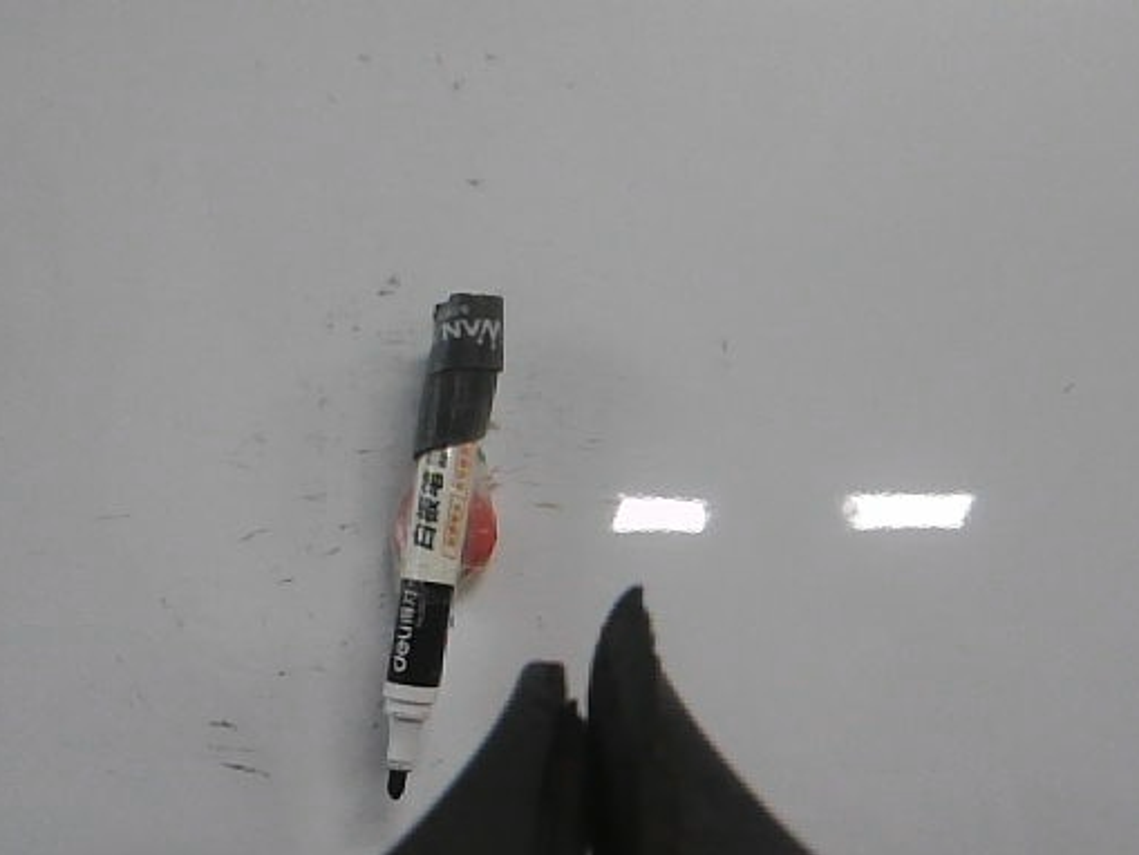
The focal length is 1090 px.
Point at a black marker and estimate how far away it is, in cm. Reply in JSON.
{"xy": [464, 368], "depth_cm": 30.0}
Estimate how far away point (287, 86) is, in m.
0.334
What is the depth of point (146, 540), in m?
0.320
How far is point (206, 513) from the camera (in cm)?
32.2
